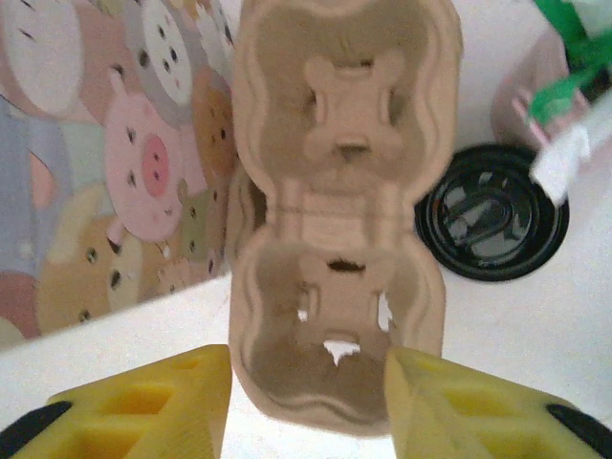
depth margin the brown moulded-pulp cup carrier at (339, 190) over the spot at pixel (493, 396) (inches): 4.7
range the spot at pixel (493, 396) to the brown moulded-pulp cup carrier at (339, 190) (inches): 5.1
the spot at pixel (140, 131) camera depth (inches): 6.2
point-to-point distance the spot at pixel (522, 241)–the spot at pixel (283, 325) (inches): 6.5
